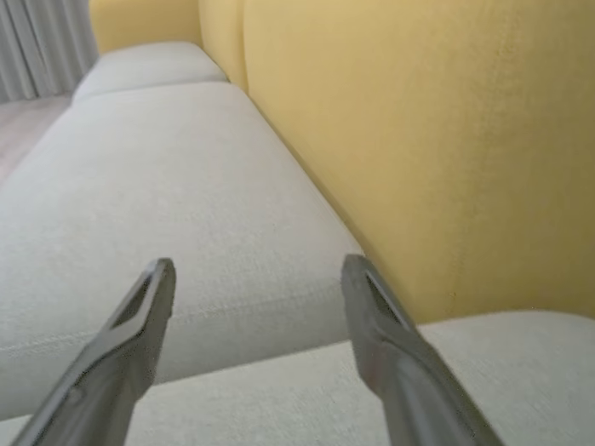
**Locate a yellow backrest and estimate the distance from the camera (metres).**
[473, 110], 0.386 meters

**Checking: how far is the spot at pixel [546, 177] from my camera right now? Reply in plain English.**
The depth is 0.404 meters.

